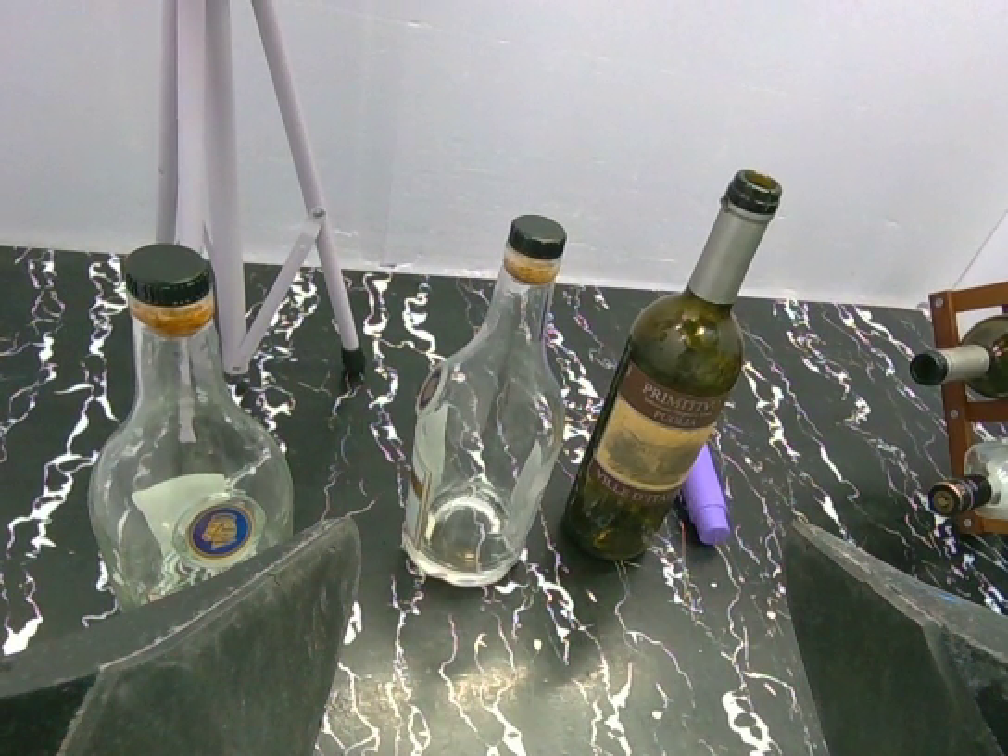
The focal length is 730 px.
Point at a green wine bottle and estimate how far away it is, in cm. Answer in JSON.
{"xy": [677, 375], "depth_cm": 43.3}
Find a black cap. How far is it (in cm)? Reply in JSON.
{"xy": [167, 277], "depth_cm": 26.7}
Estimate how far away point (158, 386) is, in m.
0.295
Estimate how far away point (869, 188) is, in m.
0.871
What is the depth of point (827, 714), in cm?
12.5
